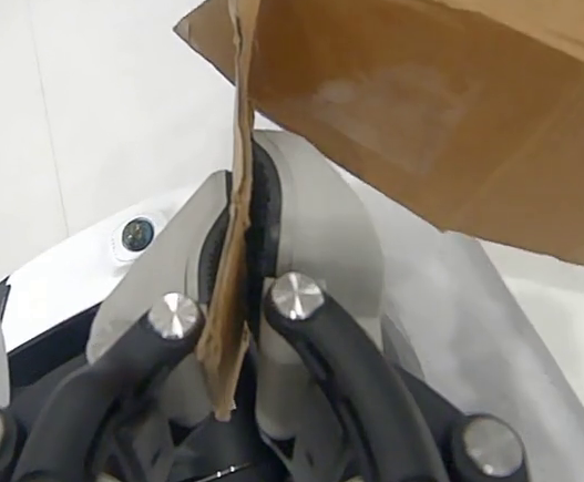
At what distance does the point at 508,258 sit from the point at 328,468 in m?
0.237

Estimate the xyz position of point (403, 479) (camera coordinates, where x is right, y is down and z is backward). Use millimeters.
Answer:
(13, 28, -68)

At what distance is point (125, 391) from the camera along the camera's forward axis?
0.247ft

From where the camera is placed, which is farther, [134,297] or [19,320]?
[19,320]

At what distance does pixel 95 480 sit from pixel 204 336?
0.027m

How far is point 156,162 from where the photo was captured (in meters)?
1.246

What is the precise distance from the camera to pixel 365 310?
0.096 m

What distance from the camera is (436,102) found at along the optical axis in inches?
4.87

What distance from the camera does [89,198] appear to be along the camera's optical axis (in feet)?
4.196

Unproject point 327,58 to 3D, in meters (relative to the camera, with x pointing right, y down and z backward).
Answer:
(0.010, -0.044, -0.125)

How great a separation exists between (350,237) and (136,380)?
46 millimetres

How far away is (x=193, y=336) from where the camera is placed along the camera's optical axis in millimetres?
84

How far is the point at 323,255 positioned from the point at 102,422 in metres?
0.047

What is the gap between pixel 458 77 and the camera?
0.117 meters

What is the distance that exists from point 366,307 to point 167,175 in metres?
1.177

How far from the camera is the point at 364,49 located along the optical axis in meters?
0.120

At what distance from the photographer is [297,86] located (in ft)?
0.443

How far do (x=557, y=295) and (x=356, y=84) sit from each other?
201 mm

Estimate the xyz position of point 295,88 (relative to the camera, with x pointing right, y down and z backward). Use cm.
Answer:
(0.2, -4.0, -13.5)
